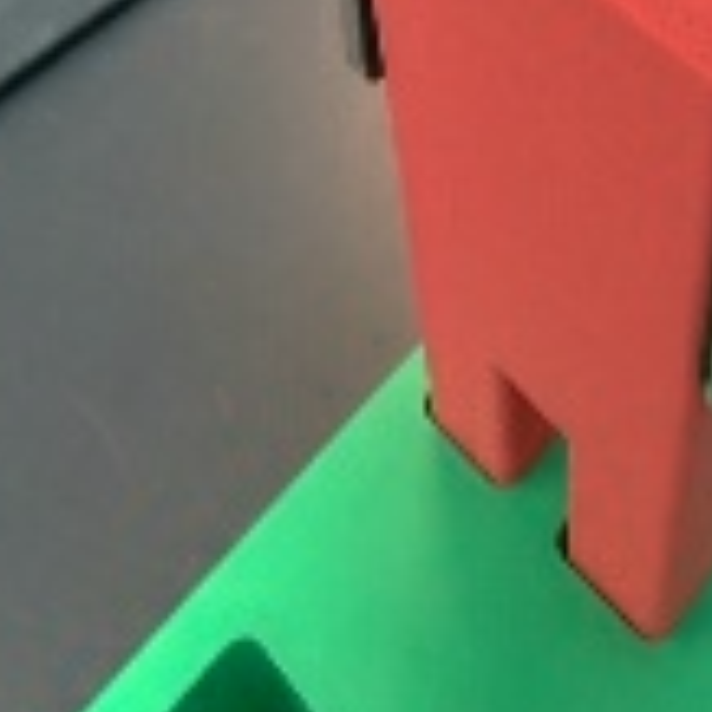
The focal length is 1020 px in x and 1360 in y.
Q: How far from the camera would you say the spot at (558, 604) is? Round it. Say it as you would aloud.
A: Eight inches
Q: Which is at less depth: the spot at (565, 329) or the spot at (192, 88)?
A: The spot at (565, 329)
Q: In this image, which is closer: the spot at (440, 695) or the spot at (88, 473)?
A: The spot at (440, 695)
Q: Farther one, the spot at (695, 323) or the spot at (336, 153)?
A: The spot at (336, 153)
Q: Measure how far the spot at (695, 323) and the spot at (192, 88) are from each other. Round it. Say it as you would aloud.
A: Eleven inches
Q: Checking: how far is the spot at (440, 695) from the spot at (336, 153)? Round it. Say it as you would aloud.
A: Seven inches
